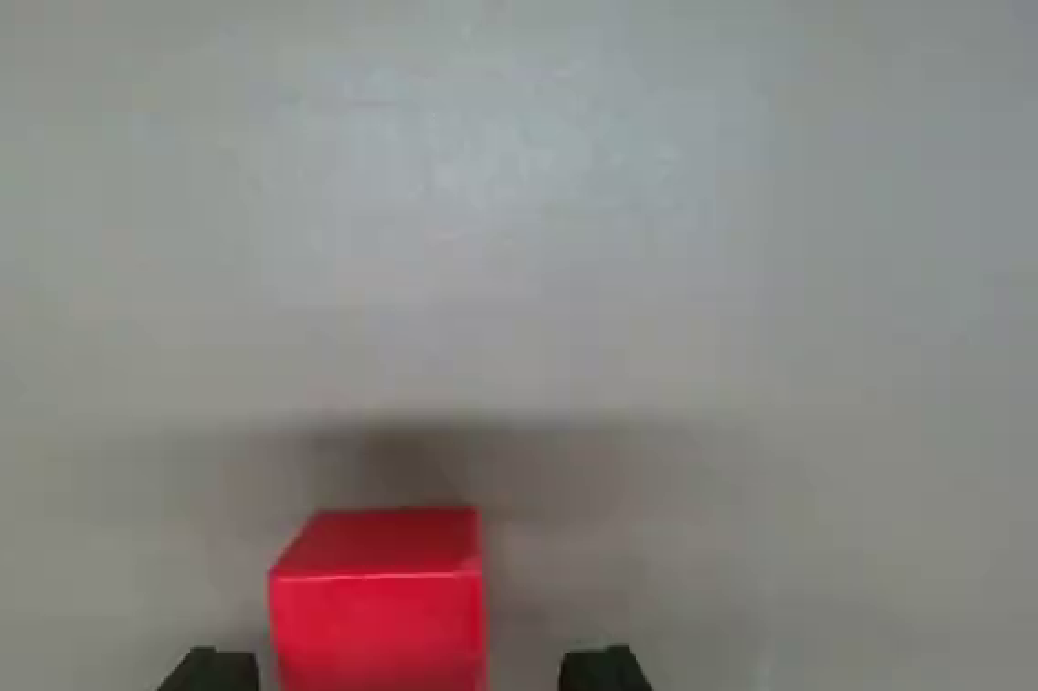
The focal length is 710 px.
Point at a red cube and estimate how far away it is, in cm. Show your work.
Location: (377, 615)
Opposite edges: (275, 641), (485, 629)
Span in pixels = √((485 − 275)² + (641 − 629)²) = 210 px
Physical span ≈ 4.3 cm
Depth = focal length × physical span / span in pixels = 710 × 4.3 / 210 = 14.5 cm
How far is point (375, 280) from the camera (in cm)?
19.0
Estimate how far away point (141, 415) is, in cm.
19.7
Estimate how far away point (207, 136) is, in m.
0.184
